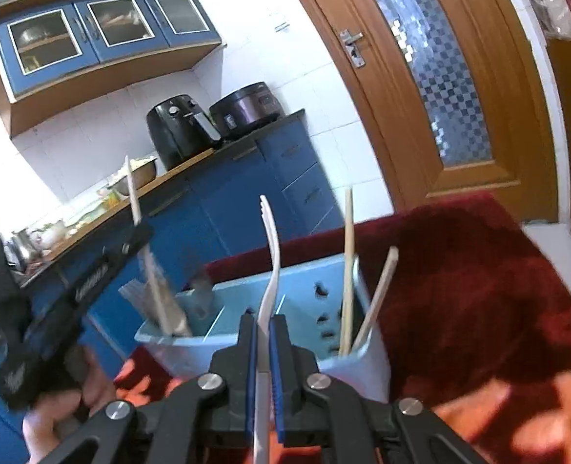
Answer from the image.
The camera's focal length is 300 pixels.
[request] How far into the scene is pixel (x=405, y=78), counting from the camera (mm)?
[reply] about 1075 millimetres
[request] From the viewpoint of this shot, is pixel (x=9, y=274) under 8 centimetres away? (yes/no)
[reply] no
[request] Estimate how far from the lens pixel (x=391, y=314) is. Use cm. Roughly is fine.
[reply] about 28 centimetres
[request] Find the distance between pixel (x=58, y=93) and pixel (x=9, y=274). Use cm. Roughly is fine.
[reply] about 109 centimetres
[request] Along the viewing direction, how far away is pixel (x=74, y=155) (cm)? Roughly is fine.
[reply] about 100 centimetres
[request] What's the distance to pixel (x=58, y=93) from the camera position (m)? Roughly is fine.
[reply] about 0.78 metres
